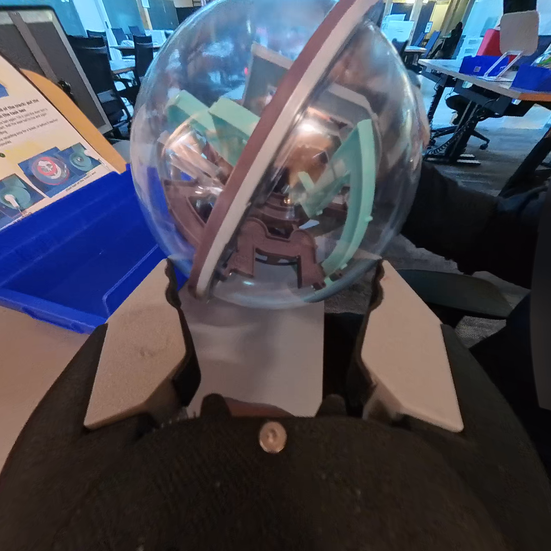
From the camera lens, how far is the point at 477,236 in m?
0.31

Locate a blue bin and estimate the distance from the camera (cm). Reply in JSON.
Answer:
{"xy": [60, 253], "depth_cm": 36.1}

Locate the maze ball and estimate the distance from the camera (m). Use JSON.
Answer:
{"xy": [268, 149], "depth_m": 0.076}

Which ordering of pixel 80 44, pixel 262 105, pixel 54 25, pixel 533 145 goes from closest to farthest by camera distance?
pixel 262 105 → pixel 54 25 → pixel 80 44 → pixel 533 145

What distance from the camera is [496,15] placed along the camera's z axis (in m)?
3.88

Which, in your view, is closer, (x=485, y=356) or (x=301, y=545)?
(x=301, y=545)

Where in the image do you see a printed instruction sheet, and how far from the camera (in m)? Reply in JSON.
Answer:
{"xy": [44, 134], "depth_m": 0.389}

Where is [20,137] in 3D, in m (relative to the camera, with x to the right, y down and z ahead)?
(-0.397, -0.215, 0.360)

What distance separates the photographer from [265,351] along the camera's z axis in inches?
11.57

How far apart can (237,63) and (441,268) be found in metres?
1.75

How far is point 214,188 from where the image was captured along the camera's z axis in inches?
3.63

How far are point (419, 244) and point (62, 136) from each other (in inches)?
24.89

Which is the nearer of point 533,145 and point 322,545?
point 322,545

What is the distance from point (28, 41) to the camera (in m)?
0.63

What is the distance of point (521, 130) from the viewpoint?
11.126 feet

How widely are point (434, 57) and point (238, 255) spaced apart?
671.2 cm

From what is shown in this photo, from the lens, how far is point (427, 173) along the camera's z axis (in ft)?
0.97

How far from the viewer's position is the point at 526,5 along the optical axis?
1.46 metres

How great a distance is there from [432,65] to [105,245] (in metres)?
3.69

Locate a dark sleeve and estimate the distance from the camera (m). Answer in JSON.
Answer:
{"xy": [447, 223], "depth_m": 0.312}

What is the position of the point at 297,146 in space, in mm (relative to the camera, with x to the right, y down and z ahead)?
(8, -48, 86)
